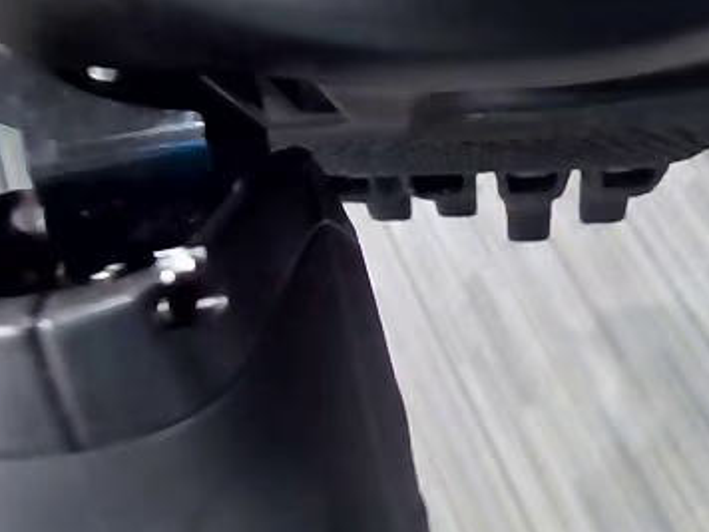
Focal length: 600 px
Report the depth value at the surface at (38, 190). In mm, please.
Approx. 62 millimetres
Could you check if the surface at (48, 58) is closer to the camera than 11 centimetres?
Yes
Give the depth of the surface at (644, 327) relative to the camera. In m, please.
Approx. 0.674 metres
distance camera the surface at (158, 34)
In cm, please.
Approx. 5.4 centimetres
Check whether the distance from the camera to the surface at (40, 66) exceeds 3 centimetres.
Yes
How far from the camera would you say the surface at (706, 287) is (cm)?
Approx. 62.9 centimetres
